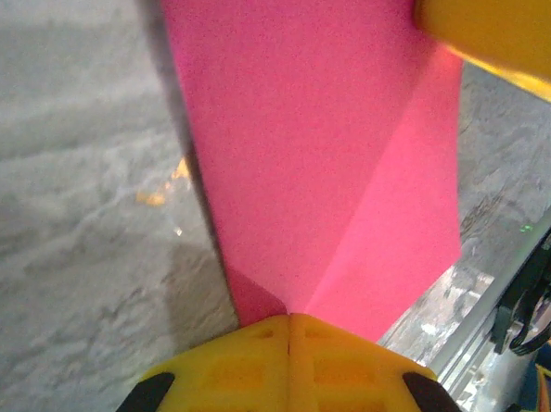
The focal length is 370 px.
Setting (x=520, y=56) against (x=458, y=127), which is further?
(x=458, y=127)

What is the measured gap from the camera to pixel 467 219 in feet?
0.530

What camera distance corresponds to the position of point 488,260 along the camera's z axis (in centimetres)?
21.3

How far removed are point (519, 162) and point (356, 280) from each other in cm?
14.0

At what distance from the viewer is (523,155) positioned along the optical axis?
0.190 m

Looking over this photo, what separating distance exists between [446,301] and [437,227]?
0.211 feet

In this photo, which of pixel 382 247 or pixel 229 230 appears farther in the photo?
pixel 382 247

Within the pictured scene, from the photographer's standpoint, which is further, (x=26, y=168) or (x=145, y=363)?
(x=145, y=363)

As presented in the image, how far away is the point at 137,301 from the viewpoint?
0.062 m

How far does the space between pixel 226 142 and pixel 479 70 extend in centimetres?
10.3

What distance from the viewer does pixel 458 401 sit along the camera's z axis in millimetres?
280

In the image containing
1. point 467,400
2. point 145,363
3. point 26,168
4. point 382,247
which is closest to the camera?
point 26,168

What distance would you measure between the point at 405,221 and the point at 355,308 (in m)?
0.033

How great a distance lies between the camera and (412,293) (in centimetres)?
14.4

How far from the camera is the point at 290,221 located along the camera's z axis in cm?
8.0

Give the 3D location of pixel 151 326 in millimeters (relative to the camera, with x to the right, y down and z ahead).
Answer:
(-22, 22, 66)

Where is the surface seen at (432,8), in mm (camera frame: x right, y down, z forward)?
(36, -45, 80)

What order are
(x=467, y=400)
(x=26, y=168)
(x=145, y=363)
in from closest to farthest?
(x=26, y=168), (x=145, y=363), (x=467, y=400)

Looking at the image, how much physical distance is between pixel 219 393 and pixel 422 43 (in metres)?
0.091

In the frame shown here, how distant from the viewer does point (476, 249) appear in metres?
0.187

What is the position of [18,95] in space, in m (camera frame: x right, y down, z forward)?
(-0.030, -0.013, 0.042)

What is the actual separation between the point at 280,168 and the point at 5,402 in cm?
5.7

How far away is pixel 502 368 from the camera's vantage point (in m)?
0.387
